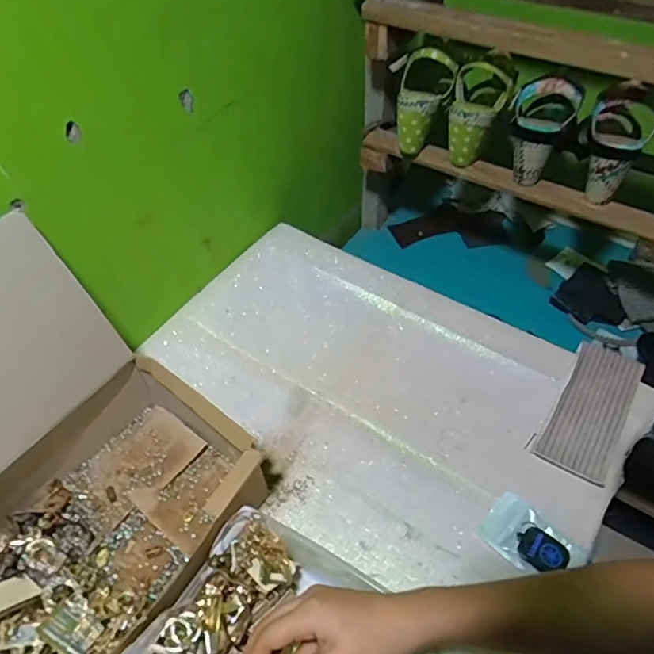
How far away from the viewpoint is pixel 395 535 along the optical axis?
554 mm

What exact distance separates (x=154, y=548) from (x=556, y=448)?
1.533 ft

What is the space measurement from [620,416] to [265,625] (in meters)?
0.482

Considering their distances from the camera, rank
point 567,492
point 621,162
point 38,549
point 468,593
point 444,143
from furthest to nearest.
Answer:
point 444,143
point 621,162
point 567,492
point 38,549
point 468,593

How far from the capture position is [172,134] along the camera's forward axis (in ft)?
2.024

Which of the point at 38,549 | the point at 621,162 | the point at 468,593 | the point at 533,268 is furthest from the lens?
the point at 533,268

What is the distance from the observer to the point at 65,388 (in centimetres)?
51.6

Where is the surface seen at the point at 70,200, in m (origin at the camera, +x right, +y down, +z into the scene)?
(-0.272, -0.134, 0.545)

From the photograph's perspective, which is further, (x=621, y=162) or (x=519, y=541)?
(x=621, y=162)

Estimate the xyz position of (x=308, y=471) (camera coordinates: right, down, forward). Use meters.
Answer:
(-0.022, 0.171, 0.600)

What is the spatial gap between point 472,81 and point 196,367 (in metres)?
0.605

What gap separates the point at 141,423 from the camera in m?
0.638

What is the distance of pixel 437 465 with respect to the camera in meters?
0.603

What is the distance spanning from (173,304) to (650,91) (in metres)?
0.655

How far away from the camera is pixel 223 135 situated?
67.5 cm

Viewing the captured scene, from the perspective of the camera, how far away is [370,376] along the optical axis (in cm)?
68.4

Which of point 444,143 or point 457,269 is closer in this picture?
point 444,143

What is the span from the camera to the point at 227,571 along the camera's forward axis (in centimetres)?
47.3

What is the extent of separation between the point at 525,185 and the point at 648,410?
340 mm

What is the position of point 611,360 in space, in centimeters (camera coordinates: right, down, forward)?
(35.9, 4.2, 64.7)

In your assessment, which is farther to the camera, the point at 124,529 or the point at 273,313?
the point at 273,313

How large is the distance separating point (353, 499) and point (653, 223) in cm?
52.8

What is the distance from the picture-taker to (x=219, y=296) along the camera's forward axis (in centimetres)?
77.9
